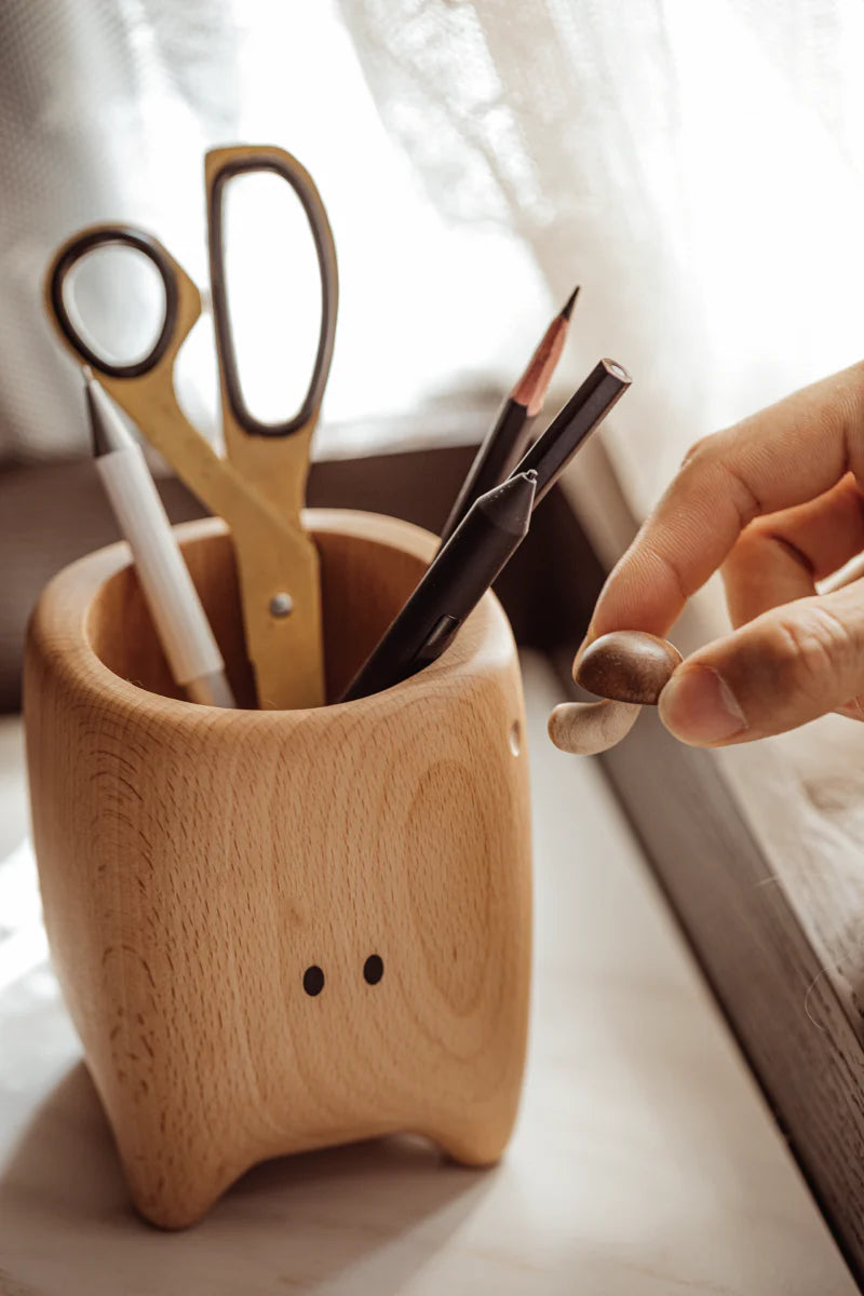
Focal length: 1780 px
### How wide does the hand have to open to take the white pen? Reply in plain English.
I'd say 0.8 cm.

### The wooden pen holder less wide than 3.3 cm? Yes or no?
No.

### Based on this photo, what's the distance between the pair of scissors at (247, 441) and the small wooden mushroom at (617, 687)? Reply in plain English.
roughly 11.3 cm

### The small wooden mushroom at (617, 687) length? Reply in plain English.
Probably 2.2 cm.

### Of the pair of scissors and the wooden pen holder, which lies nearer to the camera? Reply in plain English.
The wooden pen holder is in front.

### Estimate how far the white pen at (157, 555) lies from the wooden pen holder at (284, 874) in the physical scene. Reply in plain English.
I'd say 7.1 cm.

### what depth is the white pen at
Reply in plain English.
Its depth is about 32.7 cm.

